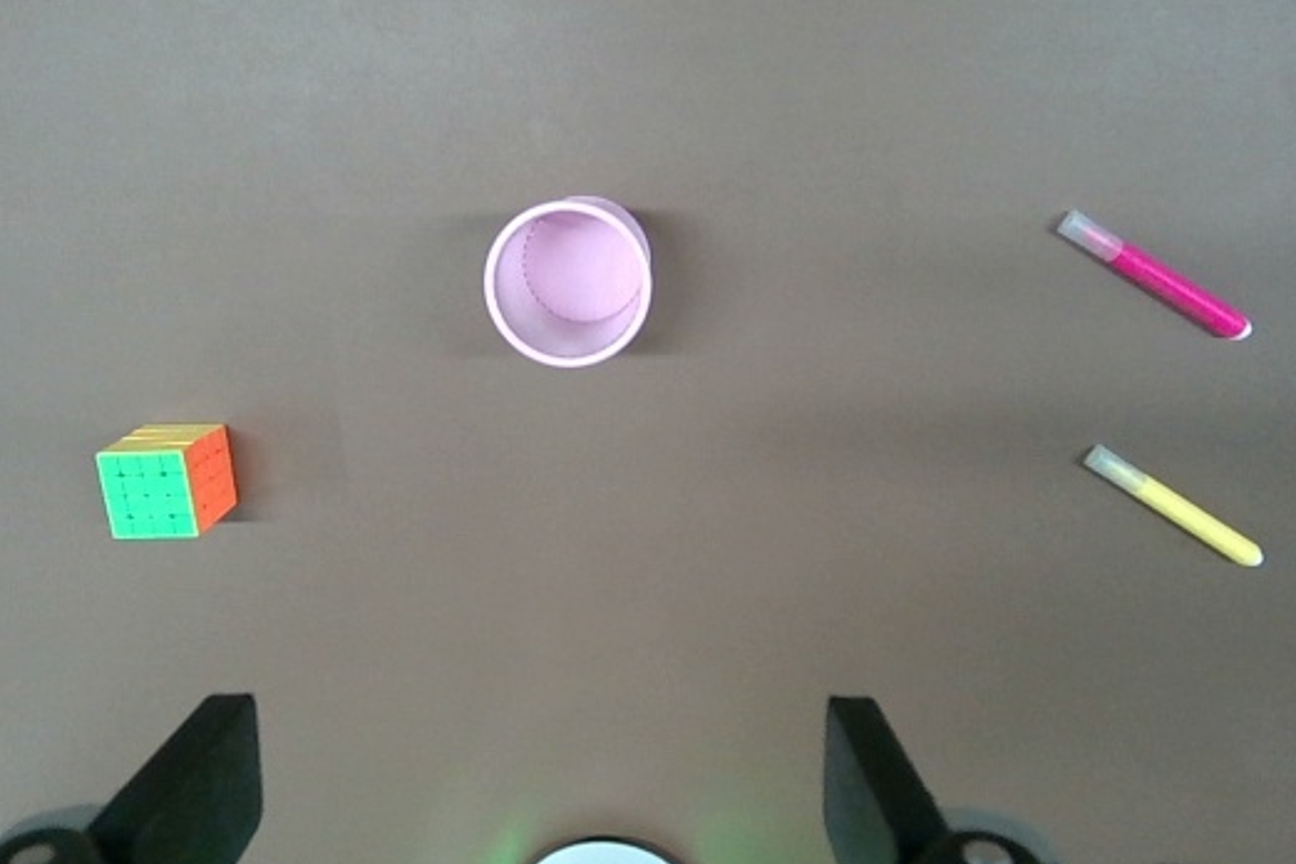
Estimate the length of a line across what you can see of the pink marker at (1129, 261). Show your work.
True size ≈ 13.5 cm
Opposite edges: (1060, 218), (1247, 336)
Size in the image = √((1247 − 1060)² + (336 − 218)²) = 221 px
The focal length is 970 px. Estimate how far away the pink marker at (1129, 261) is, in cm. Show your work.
Depth = focal length × true size ÷ size in the image = 970 × 13.5 ÷ 221 = 59.3 cm
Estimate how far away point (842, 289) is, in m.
0.599
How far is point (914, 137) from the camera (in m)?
0.572
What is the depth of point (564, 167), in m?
0.594
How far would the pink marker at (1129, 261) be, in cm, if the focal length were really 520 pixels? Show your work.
Depth = focal length × true size ÷ size in the image = 520 × 13.5 ÷ 221 = 31.8 cm
